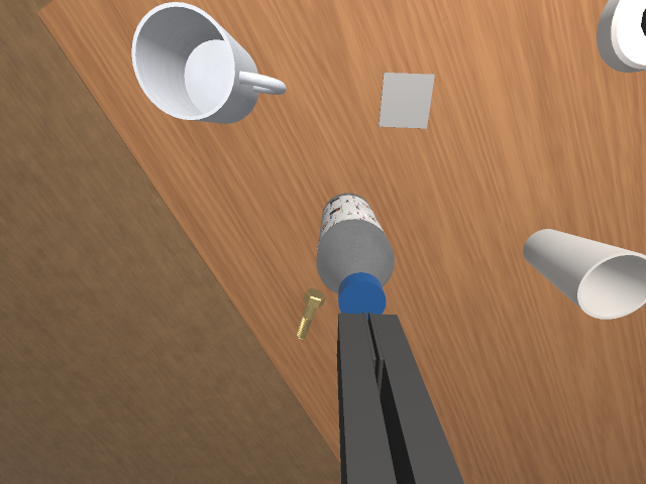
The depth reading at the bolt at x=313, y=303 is 39.5 cm.
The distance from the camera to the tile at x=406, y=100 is 33.1 cm.
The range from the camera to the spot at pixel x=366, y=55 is 32.0 cm.
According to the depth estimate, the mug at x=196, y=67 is 32.5 cm from the camera.
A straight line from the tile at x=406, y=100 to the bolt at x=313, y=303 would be 26.7 cm long.
